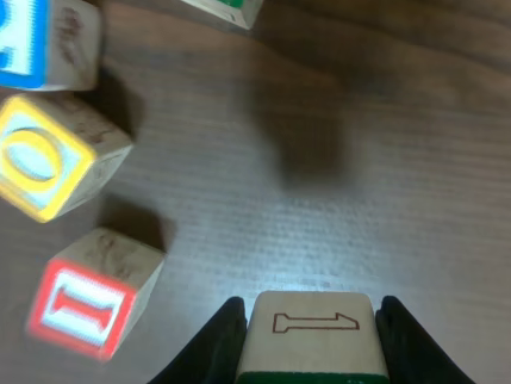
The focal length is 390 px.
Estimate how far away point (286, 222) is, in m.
0.156
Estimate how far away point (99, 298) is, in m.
0.129
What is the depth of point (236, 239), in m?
0.157
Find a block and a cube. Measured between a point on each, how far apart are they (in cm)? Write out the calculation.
Block: pixel (49, 152), depth ~ 11.7 cm
Cube: pixel (103, 273), depth ~ 12.9 cm
Gap across the image ~ 4.1 cm
Depth gap = 12.9 - 11.7 = 1.2 cm
Distance = sqrt(gap across the image**2 + depth gap**2) = sqrt(4.1**2 + 1.2**2) = 4.3 cm
